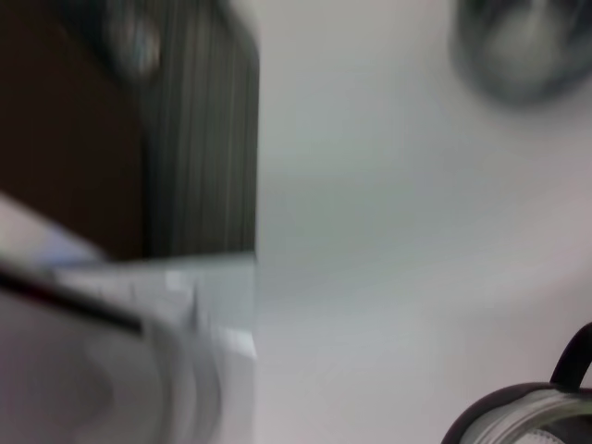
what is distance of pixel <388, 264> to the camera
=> 303 mm
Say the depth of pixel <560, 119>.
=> 302 mm
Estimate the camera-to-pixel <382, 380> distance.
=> 285 mm
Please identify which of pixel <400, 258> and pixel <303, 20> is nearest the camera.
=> Pixel <400, 258>
